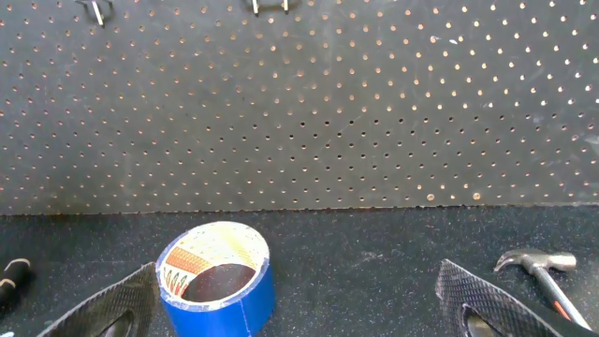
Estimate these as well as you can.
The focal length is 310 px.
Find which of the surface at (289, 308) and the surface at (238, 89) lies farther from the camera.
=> The surface at (238, 89).
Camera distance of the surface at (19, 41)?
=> 314 millimeters.
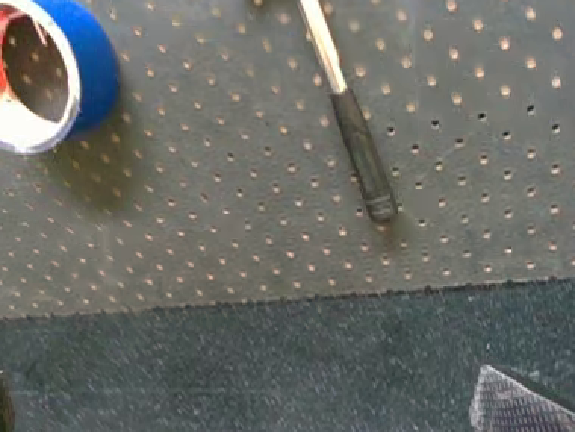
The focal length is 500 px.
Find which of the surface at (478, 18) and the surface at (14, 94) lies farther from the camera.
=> The surface at (14, 94).
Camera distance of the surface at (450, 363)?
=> 303 millimeters.
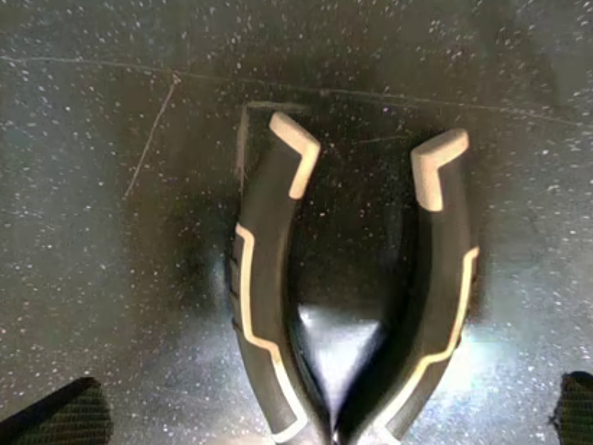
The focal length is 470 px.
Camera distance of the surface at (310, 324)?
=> 125 millimeters.
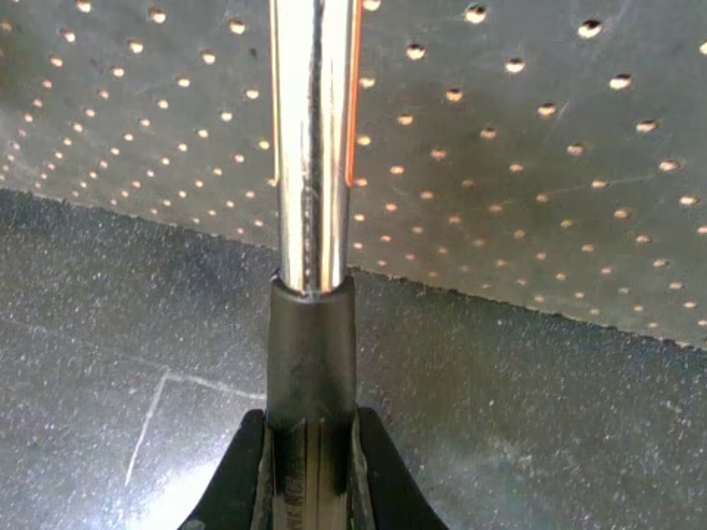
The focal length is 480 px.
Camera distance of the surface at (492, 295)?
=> 251 millimeters.
